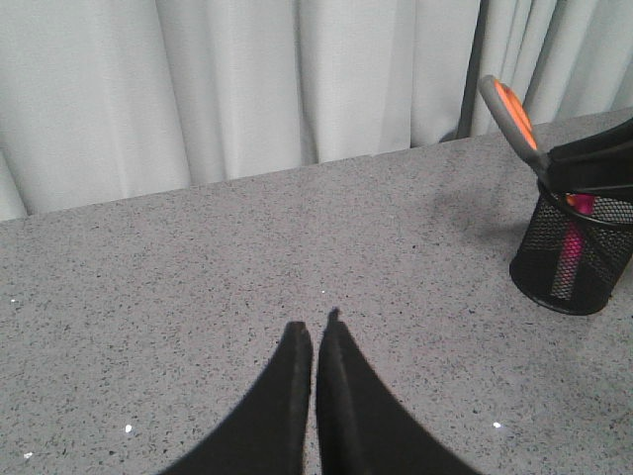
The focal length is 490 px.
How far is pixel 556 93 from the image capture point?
0.695m

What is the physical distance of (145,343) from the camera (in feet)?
1.176

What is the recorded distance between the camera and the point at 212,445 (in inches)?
2.58

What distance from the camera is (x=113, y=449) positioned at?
11.63 inches

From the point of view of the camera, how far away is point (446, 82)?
63.7cm

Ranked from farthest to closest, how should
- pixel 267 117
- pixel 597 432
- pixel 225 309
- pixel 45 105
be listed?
1. pixel 267 117
2. pixel 45 105
3. pixel 225 309
4. pixel 597 432

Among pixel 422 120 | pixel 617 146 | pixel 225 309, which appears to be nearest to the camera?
pixel 617 146

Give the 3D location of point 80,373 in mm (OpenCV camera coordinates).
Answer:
(-162, 106, 336)

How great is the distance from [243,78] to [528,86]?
1.402ft

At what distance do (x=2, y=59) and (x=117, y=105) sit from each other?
96mm

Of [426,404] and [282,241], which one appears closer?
[426,404]

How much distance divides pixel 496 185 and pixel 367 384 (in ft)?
1.696

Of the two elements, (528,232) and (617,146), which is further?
(528,232)

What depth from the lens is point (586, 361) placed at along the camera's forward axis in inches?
14.28

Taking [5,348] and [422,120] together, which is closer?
[5,348]

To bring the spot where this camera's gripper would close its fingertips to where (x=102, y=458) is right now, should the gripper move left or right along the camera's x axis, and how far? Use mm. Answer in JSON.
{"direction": "left", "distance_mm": 126}

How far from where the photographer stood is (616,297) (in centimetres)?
41.6

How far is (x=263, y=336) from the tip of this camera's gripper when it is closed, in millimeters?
261

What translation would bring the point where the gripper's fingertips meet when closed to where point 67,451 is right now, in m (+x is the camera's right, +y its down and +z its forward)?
(-0.148, 0.106, 0.177)

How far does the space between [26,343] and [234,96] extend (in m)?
0.283

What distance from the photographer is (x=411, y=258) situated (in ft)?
1.475

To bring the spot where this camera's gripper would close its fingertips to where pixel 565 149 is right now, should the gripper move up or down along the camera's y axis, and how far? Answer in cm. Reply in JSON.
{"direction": "up", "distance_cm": 8.3}

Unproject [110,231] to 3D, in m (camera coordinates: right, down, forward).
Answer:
(-0.193, 0.012, 0.458)

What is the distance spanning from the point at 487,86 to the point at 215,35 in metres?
0.256

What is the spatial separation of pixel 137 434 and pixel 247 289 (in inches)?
5.44

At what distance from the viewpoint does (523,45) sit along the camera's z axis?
2.083 ft

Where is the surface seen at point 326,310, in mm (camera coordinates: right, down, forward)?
(8, 74, 393)
